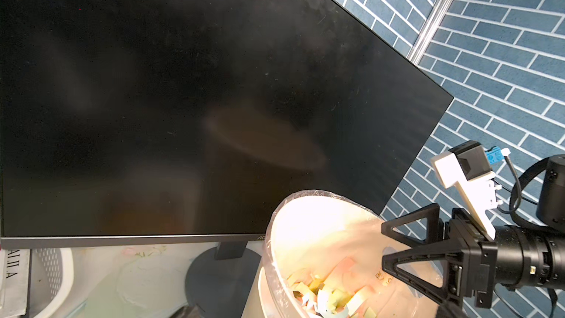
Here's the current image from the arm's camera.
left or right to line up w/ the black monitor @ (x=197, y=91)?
Should be left.
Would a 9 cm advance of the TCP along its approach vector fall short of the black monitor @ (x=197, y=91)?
yep
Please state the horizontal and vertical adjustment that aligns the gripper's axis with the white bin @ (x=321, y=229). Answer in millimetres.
Move 7 mm to the right and 181 mm down.
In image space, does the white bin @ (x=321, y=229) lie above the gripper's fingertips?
Yep.
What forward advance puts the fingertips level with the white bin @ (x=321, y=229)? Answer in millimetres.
It's 260 mm.
